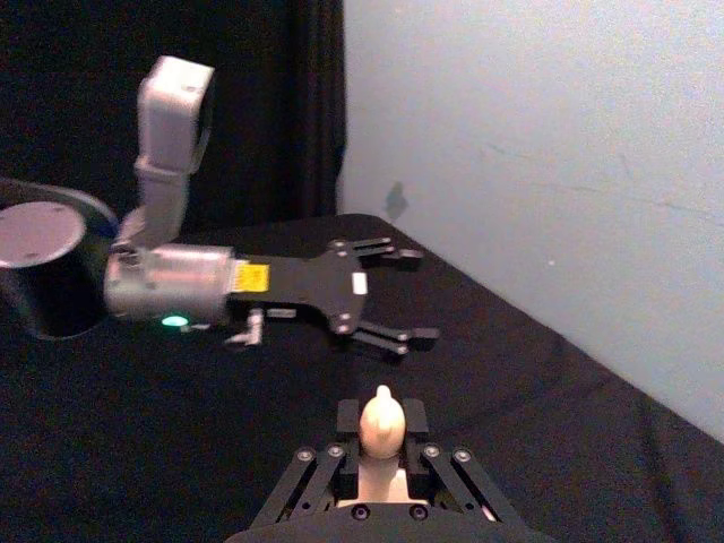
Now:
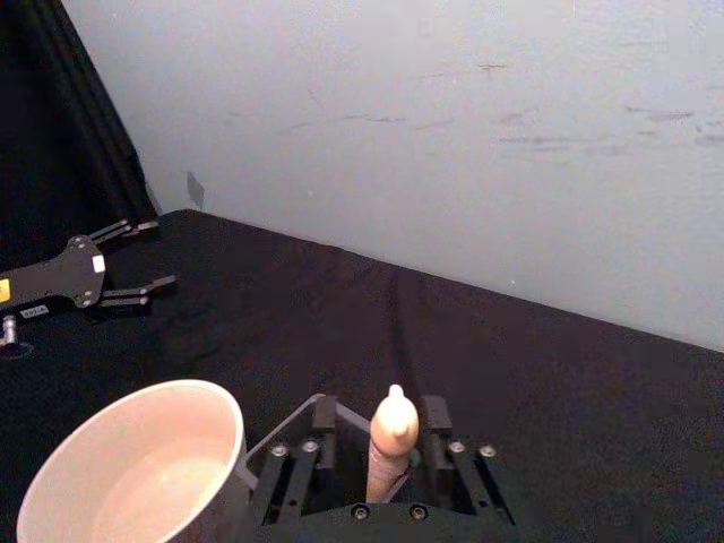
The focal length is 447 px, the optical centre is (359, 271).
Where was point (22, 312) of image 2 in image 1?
[268, 310]
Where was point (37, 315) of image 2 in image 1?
[279, 317]
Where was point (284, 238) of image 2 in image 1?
[489, 294]
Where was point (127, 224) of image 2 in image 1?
[388, 244]
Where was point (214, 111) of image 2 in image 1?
[467, 137]
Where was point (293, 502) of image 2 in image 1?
on the gripper
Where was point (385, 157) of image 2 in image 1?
[700, 269]
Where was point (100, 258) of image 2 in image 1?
[360, 277]
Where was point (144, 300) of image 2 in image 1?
[402, 349]
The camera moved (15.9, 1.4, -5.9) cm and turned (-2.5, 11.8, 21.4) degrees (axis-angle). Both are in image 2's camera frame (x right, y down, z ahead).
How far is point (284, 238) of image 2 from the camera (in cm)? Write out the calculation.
Match in image 1: (489, 294)
Lens distortion: small
With the camera's turn undone = (489, 294) rotated by (2.5, -11.8, -21.4) degrees = (391, 244)
Parallax in x = 391 − 284 = 107 px
Pixels from centre = 391 − 359 = 32 px
Depth = (focal length × move right − pixels from centre × move ahead) / parallax = (447 × 15.9 − 32 × (-5.9)) / 107 = (7107.3 − (-188.8)) / 107 = 7296.1 / 107 = 68.2 cm
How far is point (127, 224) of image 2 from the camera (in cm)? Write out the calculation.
Match in image 1: (388, 244)
Lens distortion: small
With the camera's turn undone = (388, 244) rotated by (2.5, -11.8, -21.4) degrees = (282, 233)
Parallax in x = 282 − 127 = 155 px
Pixels from centre = 282 − 359 = -77 px
Depth = (focal length × move right − pixels from centre × move ahead) / parallax = (447 × 15.9 − (-77) × (-5.9)) / 155 = (7107.3 − 454.3) / 155 = 6653 / 155 = 42.9 cm
